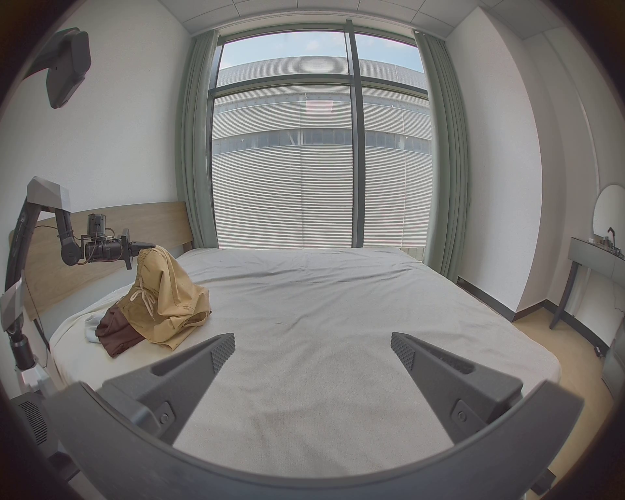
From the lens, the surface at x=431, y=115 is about 111.0 cm away.
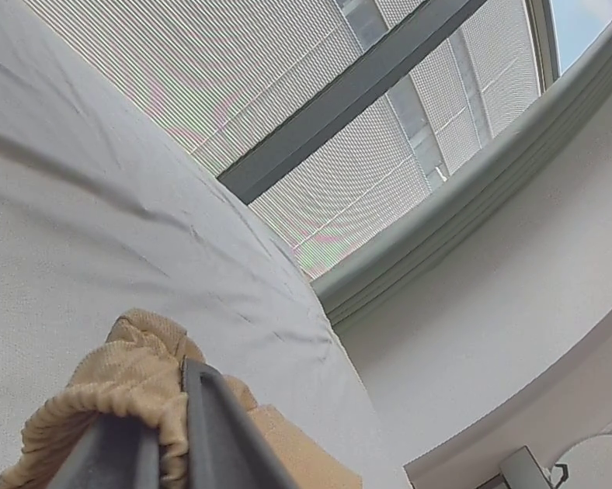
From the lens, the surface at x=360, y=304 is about 211.7 cm away.
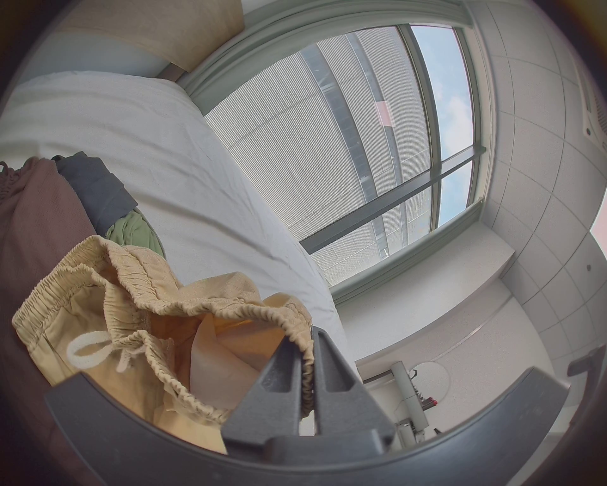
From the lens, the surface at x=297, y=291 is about 77.8 cm away.
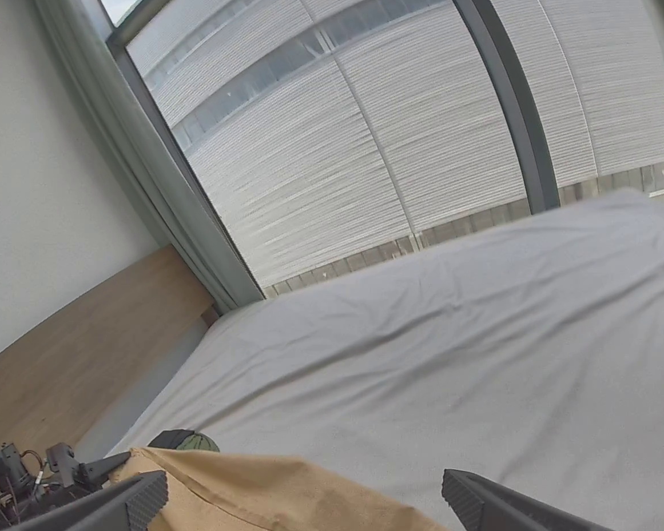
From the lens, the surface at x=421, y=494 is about 31.6 cm away.
